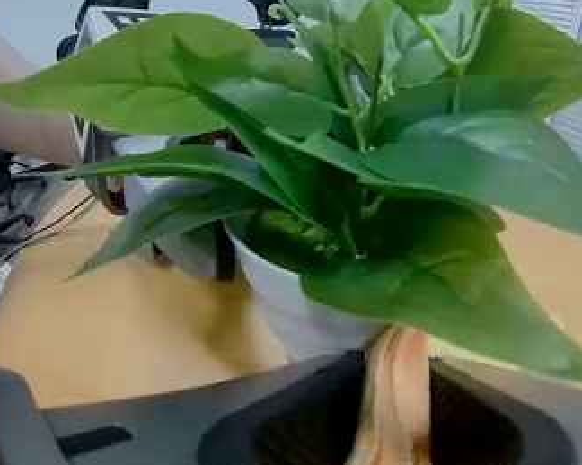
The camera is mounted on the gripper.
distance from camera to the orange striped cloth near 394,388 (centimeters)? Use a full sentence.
From the viewpoint of this photo, the orange striped cloth near 394,388 is 9.2 cm away.

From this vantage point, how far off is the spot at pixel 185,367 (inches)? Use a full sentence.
Looking through the camera, the spot at pixel 185,367 is about 6.6 in away.

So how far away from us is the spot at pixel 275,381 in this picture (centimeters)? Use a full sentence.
From the lens, the spot at pixel 275,381 is about 8.6 cm away.

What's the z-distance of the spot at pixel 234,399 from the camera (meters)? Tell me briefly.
The depth of the spot at pixel 234,399 is 0.074 m.

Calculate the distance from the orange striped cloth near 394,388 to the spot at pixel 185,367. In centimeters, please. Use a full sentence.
The spot at pixel 185,367 lies at a distance from the orange striped cloth near 394,388 of about 13.1 cm.

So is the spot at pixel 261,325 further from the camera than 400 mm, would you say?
no

